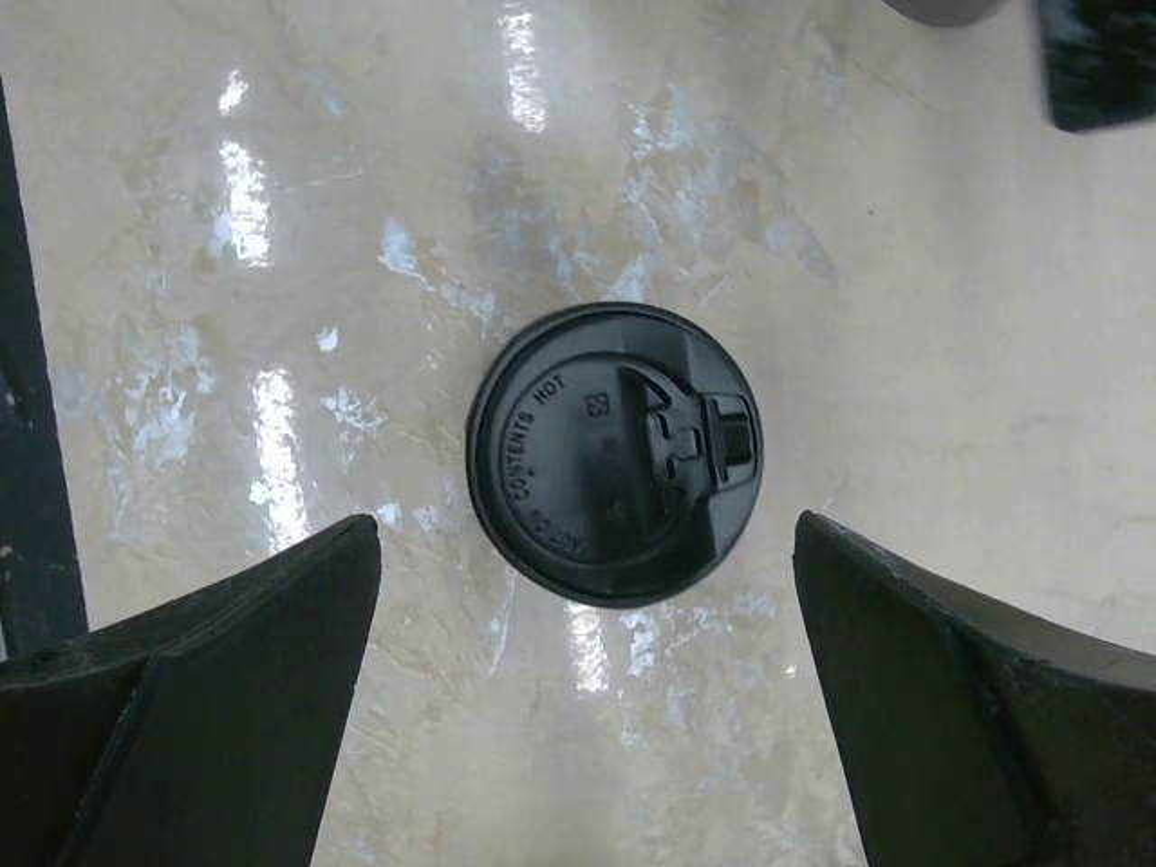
Could you tell me the width of the black lid in inches? ~3.3 in.
From this vantage point, how far off is the black lid in inches? ~7.8 in.
